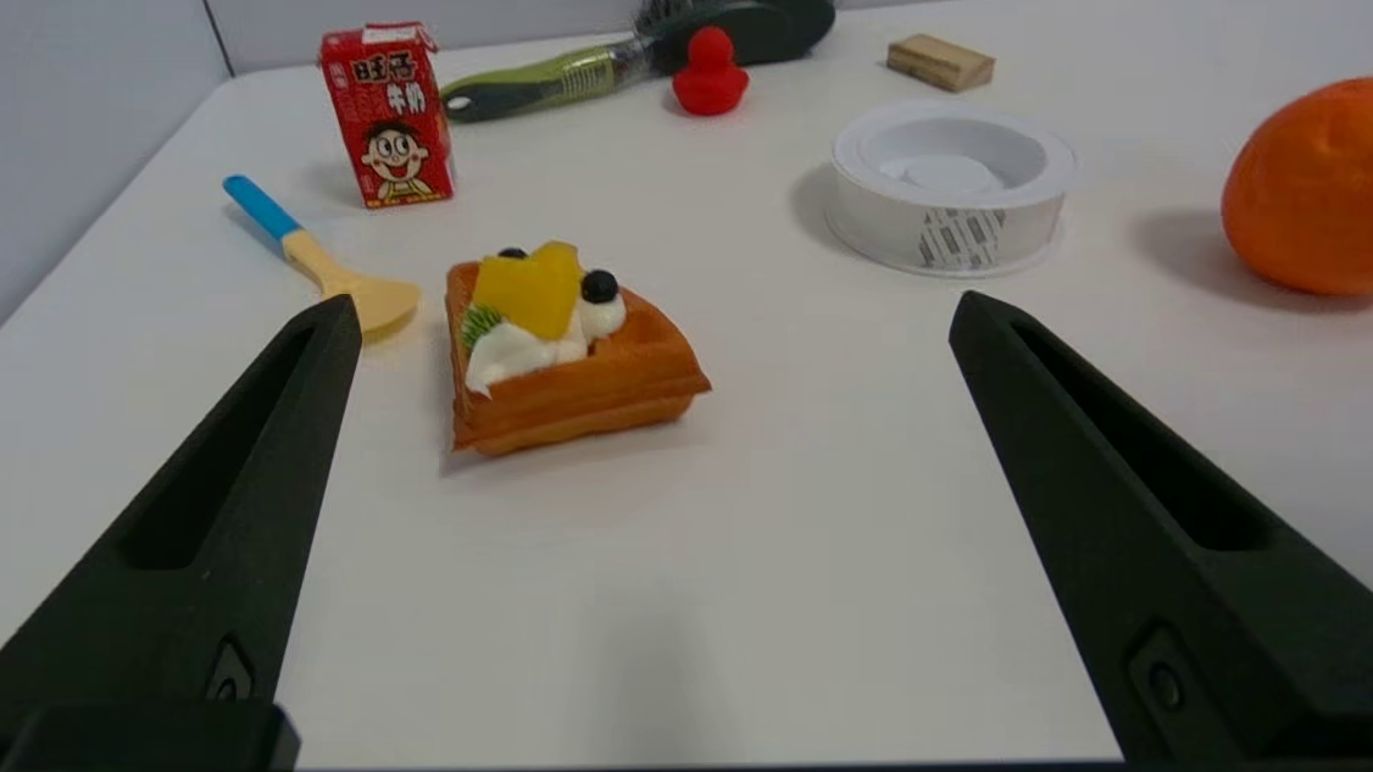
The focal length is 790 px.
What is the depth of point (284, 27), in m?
0.617
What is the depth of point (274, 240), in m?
0.407
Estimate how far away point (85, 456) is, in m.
0.290
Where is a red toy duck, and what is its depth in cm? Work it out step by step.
Pixel: (711, 82)
Opposite edges: (689, 40), (725, 111)
Span in pixels = √((725 - 689)² + (111 - 40)²) = 80 px
Actual span ≈ 4.8 cm
Depth = focal length × actual span / span in pixels = 790 × 4.8 / 80 = 47.4 cm
